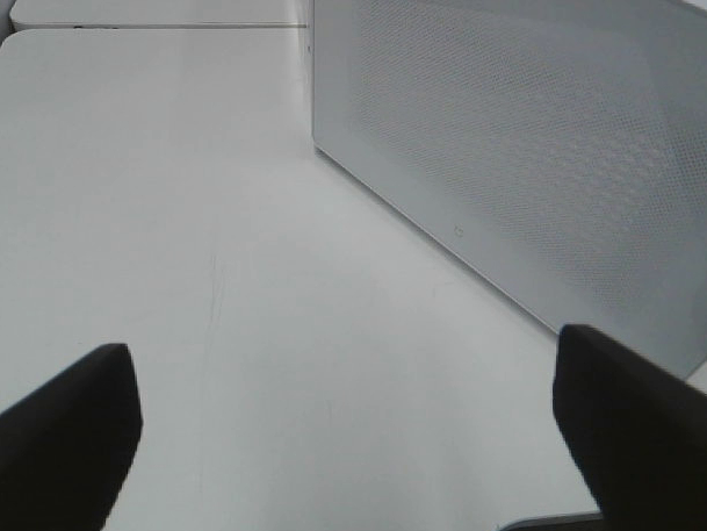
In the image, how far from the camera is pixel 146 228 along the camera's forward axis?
48.1cm

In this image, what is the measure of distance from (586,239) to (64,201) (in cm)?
42.1

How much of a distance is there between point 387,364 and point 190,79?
393mm

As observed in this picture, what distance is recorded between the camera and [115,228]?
48.0cm

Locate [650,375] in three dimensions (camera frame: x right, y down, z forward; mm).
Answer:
(49, 18, 97)

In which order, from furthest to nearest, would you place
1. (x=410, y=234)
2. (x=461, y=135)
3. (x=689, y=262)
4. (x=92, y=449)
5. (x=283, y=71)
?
(x=283, y=71) > (x=410, y=234) > (x=461, y=135) > (x=689, y=262) > (x=92, y=449)

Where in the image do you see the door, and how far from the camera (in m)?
(526, 144), 0.342 m

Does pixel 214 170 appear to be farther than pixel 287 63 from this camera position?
No

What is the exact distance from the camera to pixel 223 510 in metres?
0.35

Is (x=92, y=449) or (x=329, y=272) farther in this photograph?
(x=329, y=272)

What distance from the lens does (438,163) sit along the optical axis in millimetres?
413

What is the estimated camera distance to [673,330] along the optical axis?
0.33m

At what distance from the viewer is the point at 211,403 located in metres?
0.39

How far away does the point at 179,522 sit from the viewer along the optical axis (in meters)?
0.34

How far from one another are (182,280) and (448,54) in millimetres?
258

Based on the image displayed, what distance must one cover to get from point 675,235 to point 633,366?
0.23 meters

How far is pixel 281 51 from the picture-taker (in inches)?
25.61

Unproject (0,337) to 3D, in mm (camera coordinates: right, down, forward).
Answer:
(-251, 51, 414)
